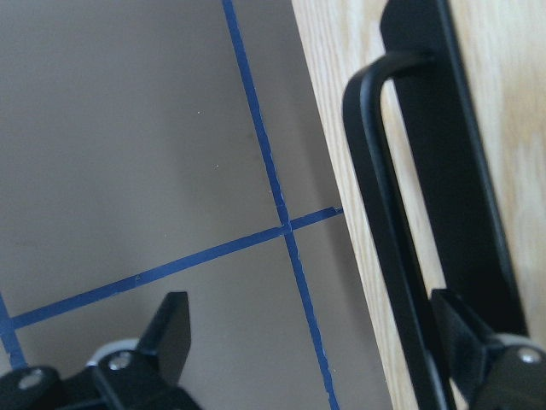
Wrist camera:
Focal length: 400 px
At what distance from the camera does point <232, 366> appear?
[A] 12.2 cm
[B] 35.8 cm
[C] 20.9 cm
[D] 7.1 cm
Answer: B
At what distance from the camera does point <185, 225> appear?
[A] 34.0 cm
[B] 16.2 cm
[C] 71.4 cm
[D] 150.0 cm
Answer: A
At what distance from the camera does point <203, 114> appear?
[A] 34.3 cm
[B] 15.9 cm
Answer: A
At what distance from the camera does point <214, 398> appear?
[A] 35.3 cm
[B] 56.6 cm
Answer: A
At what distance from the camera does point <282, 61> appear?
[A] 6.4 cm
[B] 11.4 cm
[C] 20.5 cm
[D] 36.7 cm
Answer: D
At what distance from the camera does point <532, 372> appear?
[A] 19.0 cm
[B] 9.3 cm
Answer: B
